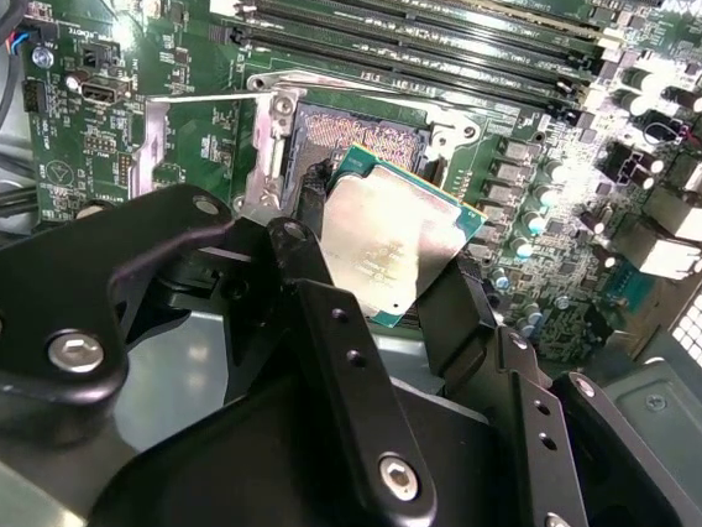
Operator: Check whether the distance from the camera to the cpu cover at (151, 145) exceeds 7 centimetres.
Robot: yep
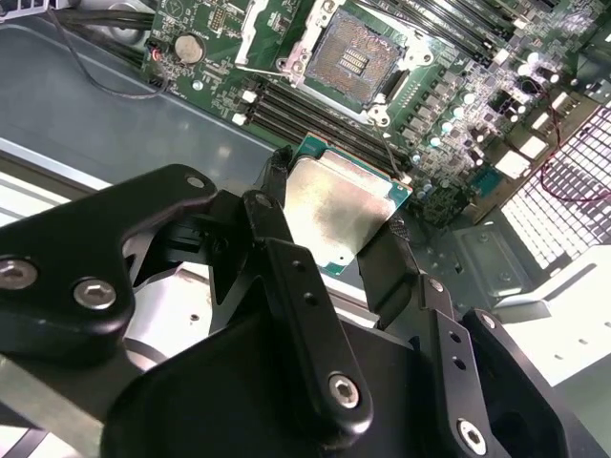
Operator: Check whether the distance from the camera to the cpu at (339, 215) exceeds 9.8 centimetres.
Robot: yep
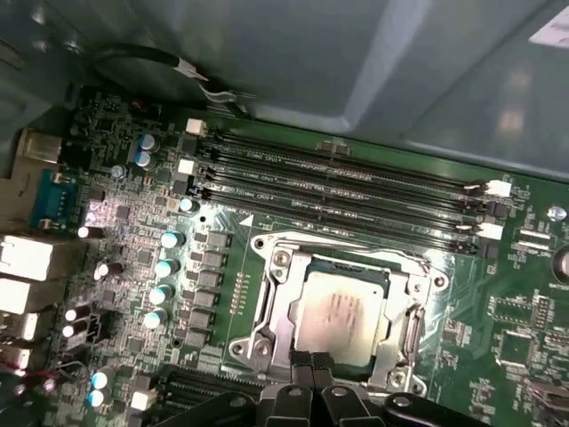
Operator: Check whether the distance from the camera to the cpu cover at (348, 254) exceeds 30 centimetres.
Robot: nope
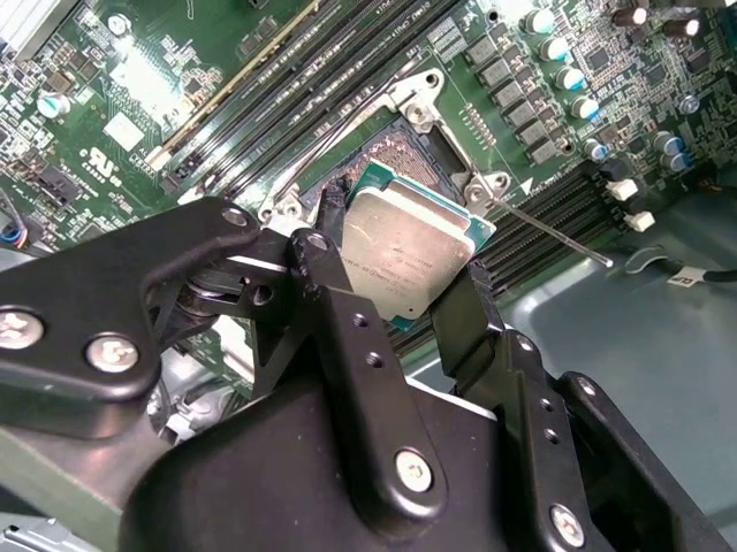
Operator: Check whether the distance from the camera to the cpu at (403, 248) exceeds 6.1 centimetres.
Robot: yep
